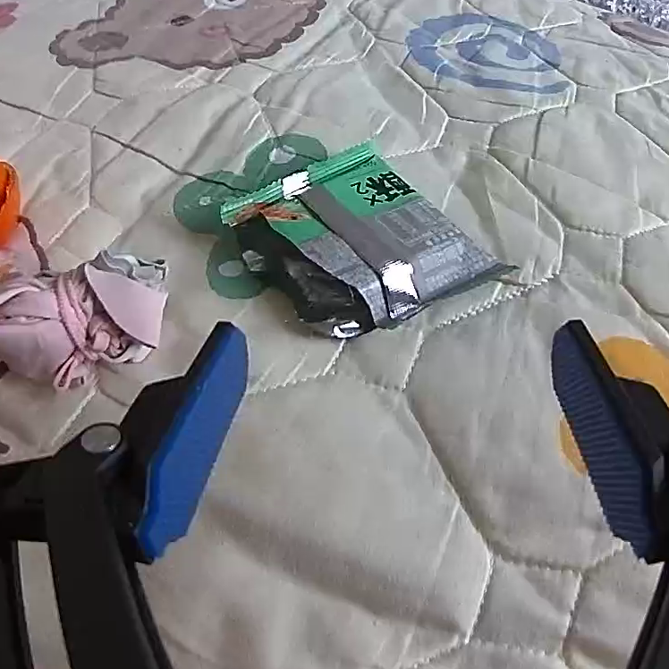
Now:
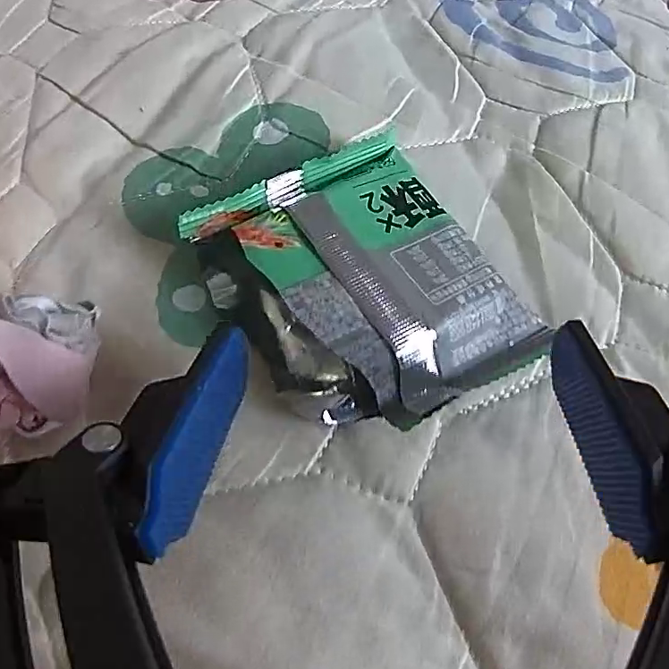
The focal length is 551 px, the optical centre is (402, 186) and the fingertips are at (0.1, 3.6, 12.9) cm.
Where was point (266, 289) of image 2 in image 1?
[287, 254]
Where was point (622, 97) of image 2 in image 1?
[564, 103]
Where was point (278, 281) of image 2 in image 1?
[296, 239]
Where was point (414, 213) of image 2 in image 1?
[391, 193]
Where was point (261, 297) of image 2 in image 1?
[284, 262]
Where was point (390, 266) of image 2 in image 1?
[375, 225]
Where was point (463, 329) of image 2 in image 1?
[432, 264]
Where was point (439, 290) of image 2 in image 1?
[411, 238]
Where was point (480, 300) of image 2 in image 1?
[443, 243]
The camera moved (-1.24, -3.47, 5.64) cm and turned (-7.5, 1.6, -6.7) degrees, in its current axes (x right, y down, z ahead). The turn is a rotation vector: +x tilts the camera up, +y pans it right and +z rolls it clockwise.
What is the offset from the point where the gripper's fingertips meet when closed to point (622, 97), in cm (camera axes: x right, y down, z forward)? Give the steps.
Match in image 1: (564, 103)
Lens distortion: too large to triangulate
Estimated depth ≈ 24.6 cm
Right of the camera ≈ 10.5 cm
Down from the camera ≈ -4.3 cm
Offset = (right, down, depth) − fingertips = (10.5, -4.3, 24.6) − (0.1, 3.6, 12.9) = (10.4, -7.9, 11.7) cm
Between the fingers? no
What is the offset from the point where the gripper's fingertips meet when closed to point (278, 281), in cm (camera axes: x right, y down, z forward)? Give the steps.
Match in image 1: (296, 239)
Lens distortion: small
Corrected for the turn = (296, 239) rotated by (7.5, -1.6, 6.7) degrees = (279, 153)
Shift in y = 153 − 281 = -128 px
Pixels from centre = 153 − 186 = -33 px
Depth = (focal length × move down − pixels from centre × move ahead) ÷ shift = (551 × (-3.47) − (-33) × 5.64) ÷ (-128) = (-1911.97 − (-186.12)) ÷ (-128) = -1725.85 ÷ (-128) = 13.5 cm
Right of the camera = (x − centre x) × depth ÷ focal length = (278 − 402) × 13.5 ÷ 551 = -3.0 cm
Down from the camera = (y − centre y) × depth ÷ focal length = (281 − 186) × 13.5 ÷ 551 = 2.3 cm
Offset = (right, down, depth) − fingertips = (-3.0, 2.3, 13.5) − (0.1, 3.6, 12.9) = (-3.1, -1.3, 0.6) cm
Between the fingers? maybe
